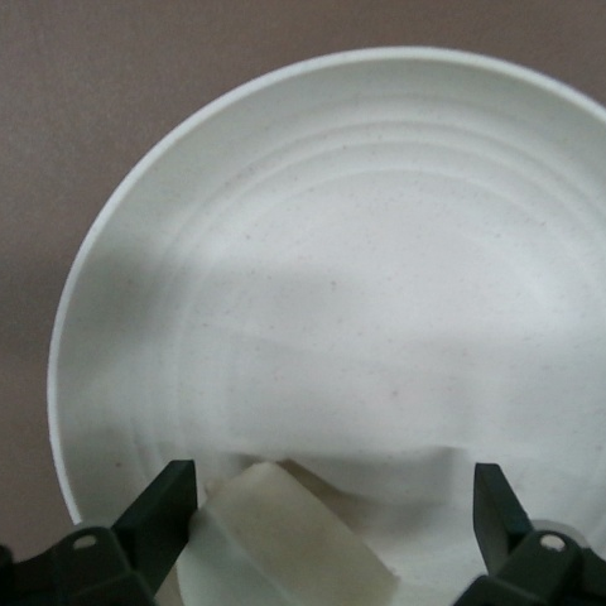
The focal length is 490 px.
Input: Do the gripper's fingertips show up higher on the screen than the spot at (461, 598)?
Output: yes
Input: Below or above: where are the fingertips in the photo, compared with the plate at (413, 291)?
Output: below
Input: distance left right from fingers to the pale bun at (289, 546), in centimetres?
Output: 1.0 to the left
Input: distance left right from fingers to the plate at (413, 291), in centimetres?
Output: 2.5 to the right
